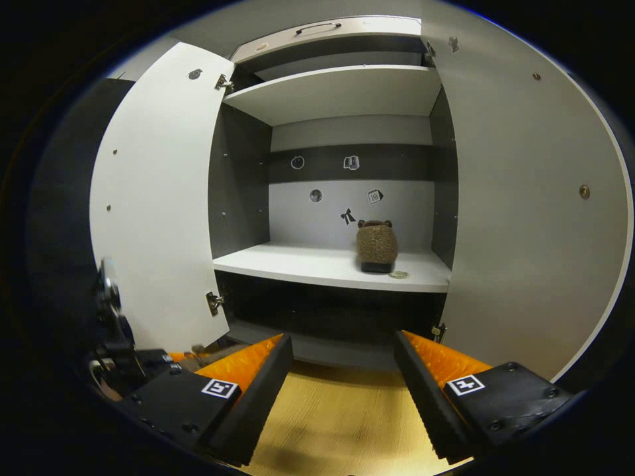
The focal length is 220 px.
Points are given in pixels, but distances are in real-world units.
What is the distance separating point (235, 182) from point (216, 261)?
0.754 ft

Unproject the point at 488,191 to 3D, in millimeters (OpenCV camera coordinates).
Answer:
(180, -59, 165)

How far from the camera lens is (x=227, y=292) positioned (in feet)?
1.516

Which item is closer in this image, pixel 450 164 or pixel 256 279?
pixel 450 164

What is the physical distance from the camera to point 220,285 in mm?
439

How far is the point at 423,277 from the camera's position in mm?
309

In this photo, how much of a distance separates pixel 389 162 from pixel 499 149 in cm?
41.6

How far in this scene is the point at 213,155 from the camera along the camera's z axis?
15.97 inches

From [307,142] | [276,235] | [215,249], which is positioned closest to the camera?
[215,249]

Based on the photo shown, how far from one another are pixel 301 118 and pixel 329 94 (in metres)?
0.172

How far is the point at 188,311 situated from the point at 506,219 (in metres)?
0.511

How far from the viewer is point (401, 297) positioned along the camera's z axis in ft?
1.851

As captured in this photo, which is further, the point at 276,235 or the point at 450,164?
the point at 276,235

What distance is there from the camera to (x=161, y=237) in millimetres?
295

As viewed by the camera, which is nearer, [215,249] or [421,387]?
[421,387]

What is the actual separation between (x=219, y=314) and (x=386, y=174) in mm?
582

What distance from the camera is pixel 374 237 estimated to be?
0.327 m

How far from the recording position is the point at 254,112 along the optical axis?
19.21 inches

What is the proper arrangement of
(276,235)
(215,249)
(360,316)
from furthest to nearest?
(276,235)
(360,316)
(215,249)

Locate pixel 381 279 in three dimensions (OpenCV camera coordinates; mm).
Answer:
(100, 74, 311)

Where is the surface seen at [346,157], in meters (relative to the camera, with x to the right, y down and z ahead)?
(0.079, -0.263, 0.556)

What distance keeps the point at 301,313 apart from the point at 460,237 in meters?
0.448

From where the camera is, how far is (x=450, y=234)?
1.123ft
